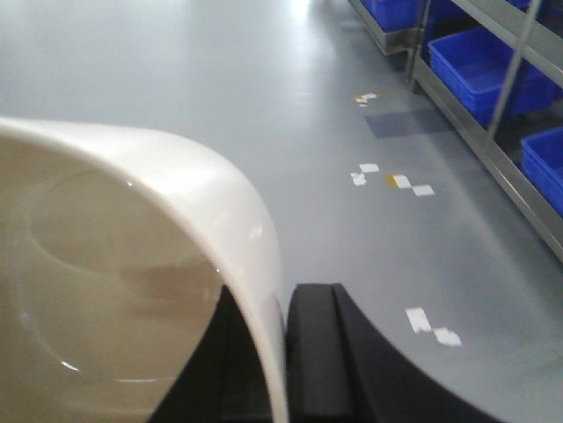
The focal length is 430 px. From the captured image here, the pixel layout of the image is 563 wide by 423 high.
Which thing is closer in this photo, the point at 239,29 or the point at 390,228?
the point at 390,228

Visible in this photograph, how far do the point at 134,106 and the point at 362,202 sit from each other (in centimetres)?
117.6

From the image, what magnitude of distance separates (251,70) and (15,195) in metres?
2.199

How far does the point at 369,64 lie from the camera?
2249 mm

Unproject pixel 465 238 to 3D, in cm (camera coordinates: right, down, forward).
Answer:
(59.7, 13.5, 141.5)

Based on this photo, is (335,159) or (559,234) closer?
(559,234)

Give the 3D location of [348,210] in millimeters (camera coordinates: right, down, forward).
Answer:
(236, 47, 1517)

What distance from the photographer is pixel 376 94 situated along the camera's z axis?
2.041m

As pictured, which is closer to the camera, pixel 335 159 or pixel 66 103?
pixel 335 159

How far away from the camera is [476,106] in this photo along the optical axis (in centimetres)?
155.7

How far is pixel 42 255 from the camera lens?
0.173 m

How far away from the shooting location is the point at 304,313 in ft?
0.348

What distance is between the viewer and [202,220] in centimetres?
9.2

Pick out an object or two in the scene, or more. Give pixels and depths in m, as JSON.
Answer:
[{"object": "white bin", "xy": [133, 265], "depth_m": 0.180}]

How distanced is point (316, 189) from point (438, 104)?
2.212ft

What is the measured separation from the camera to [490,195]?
1553 millimetres

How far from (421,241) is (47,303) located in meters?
1.352

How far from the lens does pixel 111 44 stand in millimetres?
2520
